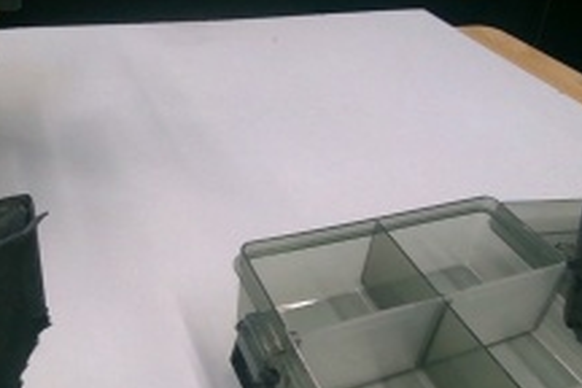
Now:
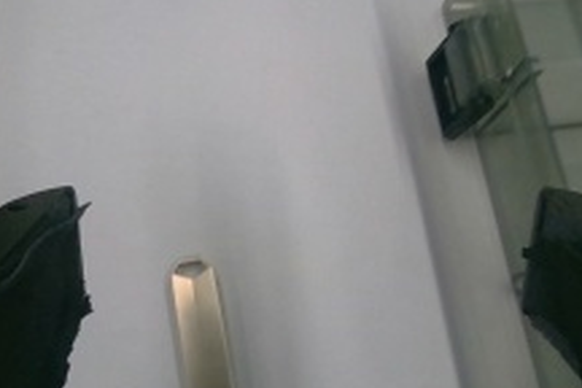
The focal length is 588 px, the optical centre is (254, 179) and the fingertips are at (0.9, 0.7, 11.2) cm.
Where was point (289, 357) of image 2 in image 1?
out of view
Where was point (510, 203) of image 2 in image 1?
out of view
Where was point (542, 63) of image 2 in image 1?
[300, 334]
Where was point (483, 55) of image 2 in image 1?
[260, 339]
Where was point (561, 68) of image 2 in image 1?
[316, 336]
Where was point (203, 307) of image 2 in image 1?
out of view
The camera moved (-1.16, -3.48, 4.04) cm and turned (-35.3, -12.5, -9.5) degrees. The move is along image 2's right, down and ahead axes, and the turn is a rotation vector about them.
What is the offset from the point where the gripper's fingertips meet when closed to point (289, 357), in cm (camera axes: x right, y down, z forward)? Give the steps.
In image 1: out of view, so can't triangulate
Estimated depth ≈ 16.1 cm
Right of the camera = (x - centre x) · depth / focal length = (289 - 254) · 16.1 / 588 = 1.0 cm
Down from the camera = (y - centre y) · depth / focal length = (357 - 179) · 16.1 / 588 = 4.9 cm
Offset = (right, down, depth) - fingertips = (1.0, 4.9, 16.1) - (0.9, 0.7, 11.2) = (0.1, 4.2, 4.9) cm
Would closing now pinch that exact spot? no
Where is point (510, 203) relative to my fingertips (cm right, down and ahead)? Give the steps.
In image 1: out of view, so can't triangulate
Estimated depth ≈ 16.2 cm
Right of the camera = (x - centre x) · depth / focal length = (510 - 254) · 16.2 / 588 = 7.1 cm
Down from the camera = (y - centre y) · depth / focal length = (203 - 179) · 16.2 / 588 = 0.7 cm
Offset = (right, down, depth) - fingertips = (7.1, 0.7, 16.2) - (0.9, 0.7, 11.2) = (6.2, 0.0, 5.0) cm
Would closing now pinch that exact spot? no
